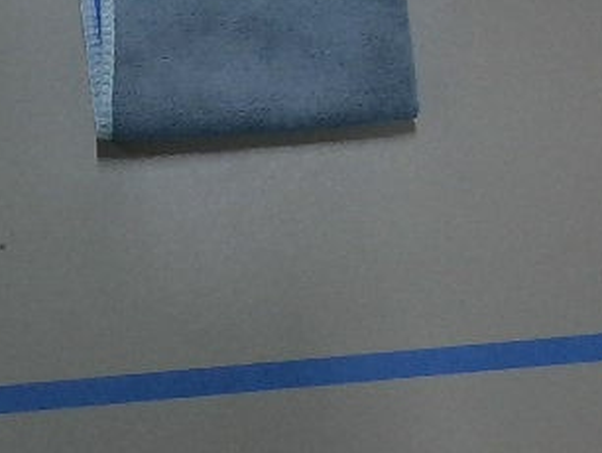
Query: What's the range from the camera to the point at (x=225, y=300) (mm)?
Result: about 336 mm
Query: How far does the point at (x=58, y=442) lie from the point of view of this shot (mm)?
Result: about 315 mm
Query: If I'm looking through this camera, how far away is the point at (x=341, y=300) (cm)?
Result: about 34.1 cm
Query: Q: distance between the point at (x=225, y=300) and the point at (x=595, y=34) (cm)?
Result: about 18.6 cm
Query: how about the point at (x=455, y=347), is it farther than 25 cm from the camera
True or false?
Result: true
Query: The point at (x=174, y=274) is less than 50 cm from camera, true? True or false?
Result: true
